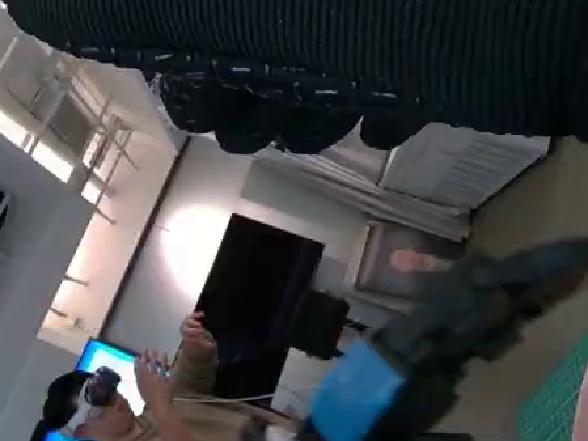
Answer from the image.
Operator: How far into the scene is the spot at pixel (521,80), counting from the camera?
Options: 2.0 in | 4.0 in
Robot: 4.0 in
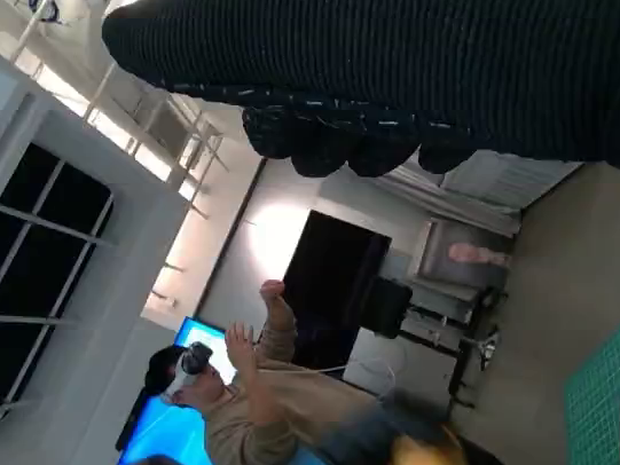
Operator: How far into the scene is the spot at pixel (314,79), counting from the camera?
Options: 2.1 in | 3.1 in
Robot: 3.1 in
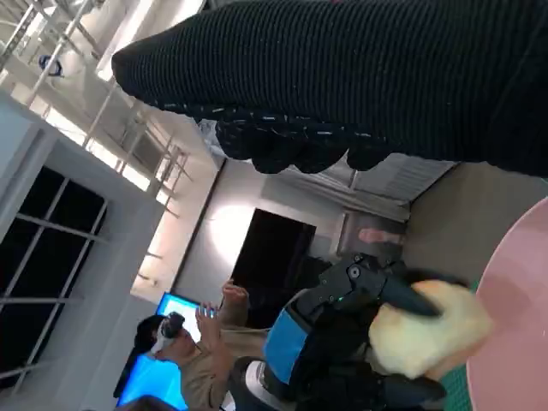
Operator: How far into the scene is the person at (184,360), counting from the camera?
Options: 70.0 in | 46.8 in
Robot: 46.8 in
